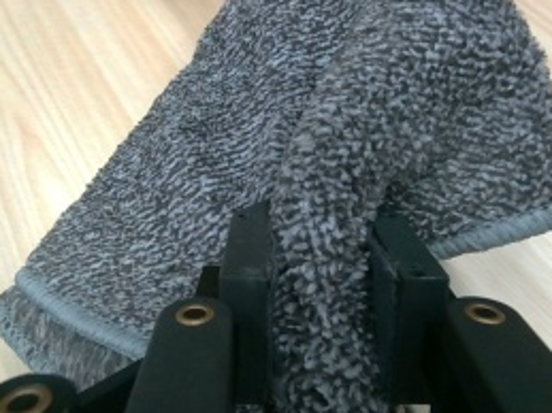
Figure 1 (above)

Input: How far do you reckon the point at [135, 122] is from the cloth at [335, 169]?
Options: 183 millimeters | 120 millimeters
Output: 120 millimeters
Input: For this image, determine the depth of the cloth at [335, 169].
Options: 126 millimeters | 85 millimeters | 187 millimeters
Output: 85 millimeters
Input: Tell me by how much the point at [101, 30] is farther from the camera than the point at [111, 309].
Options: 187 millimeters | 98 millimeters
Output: 98 millimeters
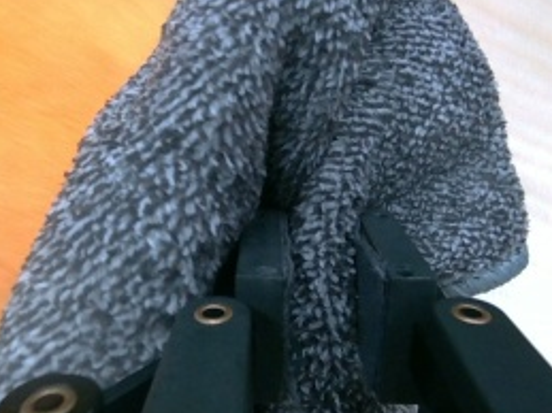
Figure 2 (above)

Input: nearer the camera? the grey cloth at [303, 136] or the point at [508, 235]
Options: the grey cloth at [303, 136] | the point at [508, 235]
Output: the grey cloth at [303, 136]
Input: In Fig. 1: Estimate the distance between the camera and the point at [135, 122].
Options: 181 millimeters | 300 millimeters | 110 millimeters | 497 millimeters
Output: 181 millimeters
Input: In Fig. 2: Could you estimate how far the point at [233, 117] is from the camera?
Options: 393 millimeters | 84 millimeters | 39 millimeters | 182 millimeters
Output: 84 millimeters
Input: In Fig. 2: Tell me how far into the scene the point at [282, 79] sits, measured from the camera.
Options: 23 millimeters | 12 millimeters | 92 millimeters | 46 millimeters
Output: 92 millimeters
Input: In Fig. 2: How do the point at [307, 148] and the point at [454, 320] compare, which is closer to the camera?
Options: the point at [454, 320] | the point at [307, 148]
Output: the point at [454, 320]
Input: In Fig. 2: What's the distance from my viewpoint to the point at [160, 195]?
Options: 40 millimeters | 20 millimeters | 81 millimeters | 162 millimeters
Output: 81 millimeters
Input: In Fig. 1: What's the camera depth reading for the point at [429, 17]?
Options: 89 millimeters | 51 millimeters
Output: 89 millimeters
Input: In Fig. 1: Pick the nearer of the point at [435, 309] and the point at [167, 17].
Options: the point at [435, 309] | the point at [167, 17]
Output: the point at [435, 309]
